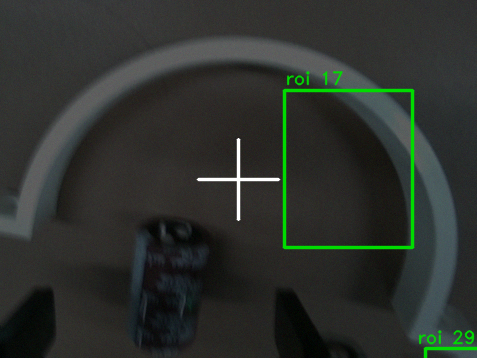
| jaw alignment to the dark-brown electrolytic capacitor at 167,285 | 0.003 m to the right; 0.021 m up |
